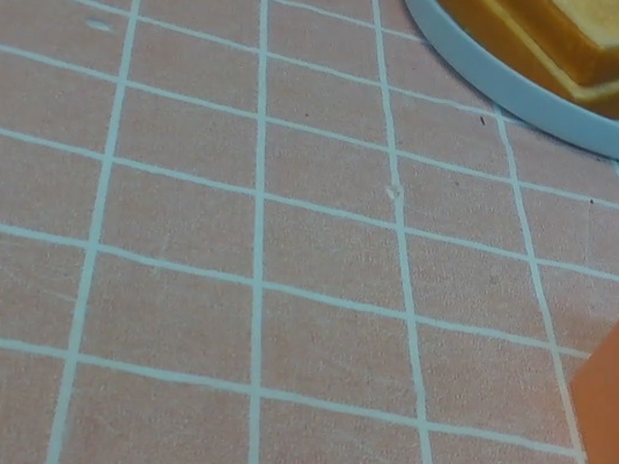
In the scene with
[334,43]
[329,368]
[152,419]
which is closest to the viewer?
[152,419]

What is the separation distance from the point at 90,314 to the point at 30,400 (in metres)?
0.03

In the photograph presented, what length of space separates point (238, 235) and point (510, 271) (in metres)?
0.09

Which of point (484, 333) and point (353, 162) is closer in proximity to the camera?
point (484, 333)

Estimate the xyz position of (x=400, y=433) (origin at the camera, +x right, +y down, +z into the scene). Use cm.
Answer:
(2.5, 5.5, 28.0)

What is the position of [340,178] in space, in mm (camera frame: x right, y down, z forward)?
(10, -18, 351)

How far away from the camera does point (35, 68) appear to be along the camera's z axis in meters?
0.34

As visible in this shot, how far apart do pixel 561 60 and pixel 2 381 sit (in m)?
0.26

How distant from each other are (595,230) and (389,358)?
0.387 feet

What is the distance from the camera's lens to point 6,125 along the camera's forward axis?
0.32m

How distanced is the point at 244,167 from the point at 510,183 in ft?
0.34

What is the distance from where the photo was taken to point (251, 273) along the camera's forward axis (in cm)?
30.5

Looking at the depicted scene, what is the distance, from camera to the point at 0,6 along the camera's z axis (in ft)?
1.17

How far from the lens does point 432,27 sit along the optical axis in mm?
431

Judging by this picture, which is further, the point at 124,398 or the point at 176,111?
the point at 176,111

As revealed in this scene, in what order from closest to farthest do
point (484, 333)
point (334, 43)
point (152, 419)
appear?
point (152, 419) < point (484, 333) < point (334, 43)

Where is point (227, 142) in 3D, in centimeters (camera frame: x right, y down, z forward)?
(-2.7, -2.9, 34.4)

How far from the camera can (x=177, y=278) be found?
0.29 meters

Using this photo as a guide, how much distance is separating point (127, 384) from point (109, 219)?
0.193ft

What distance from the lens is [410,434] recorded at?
0.923 feet

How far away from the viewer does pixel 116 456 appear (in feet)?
0.81

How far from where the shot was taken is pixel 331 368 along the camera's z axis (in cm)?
28.9
